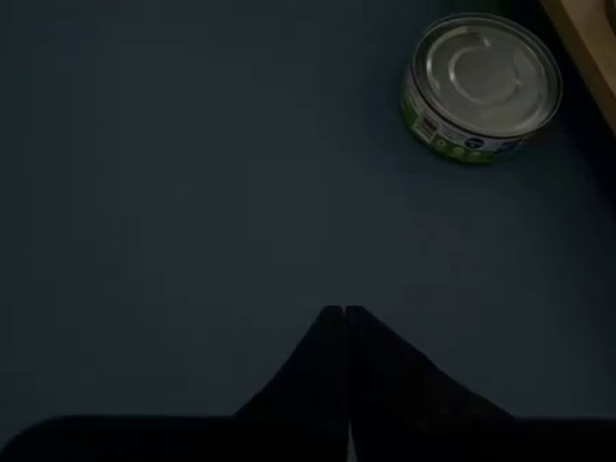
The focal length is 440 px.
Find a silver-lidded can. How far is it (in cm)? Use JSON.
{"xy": [481, 93], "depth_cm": 24.1}
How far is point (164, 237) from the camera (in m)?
0.239
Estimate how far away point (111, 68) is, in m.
0.275
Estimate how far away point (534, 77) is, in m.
0.246
